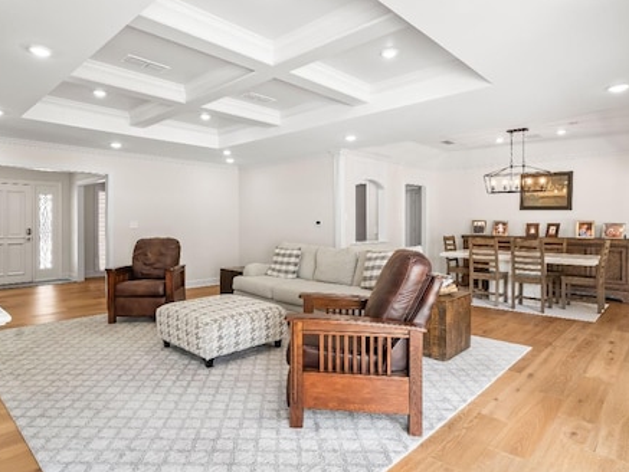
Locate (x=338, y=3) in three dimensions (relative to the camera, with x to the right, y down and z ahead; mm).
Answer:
(145, -1408, 2544)

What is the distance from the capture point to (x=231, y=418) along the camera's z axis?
96.3 inches

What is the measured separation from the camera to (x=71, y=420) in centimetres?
238

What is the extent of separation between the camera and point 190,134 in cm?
576

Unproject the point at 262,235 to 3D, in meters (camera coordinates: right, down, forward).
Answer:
(-0.93, -0.02, 7.50)

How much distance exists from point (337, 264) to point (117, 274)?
248 cm

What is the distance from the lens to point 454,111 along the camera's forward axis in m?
4.18

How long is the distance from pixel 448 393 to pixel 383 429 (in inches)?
27.8

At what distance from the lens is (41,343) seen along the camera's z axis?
3828 millimetres

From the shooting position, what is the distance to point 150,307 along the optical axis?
4525mm

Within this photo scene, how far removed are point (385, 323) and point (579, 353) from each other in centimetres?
242

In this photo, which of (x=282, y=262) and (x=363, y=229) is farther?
(x=363, y=229)

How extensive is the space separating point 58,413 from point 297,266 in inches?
129

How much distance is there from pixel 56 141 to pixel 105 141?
2.26 feet

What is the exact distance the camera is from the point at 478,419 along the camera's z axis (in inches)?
98.9

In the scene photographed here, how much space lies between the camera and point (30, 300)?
5894mm

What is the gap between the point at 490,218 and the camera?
7639mm

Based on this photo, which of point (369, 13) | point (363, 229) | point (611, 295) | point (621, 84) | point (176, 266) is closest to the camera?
point (369, 13)

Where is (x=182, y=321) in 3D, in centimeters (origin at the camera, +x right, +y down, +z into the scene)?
(-109, 70, 344)

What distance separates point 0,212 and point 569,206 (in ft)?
31.0

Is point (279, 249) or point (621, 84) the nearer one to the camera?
point (621, 84)

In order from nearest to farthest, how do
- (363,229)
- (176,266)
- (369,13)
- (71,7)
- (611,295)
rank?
(71,7) < (369,13) < (176,266) < (611,295) < (363,229)
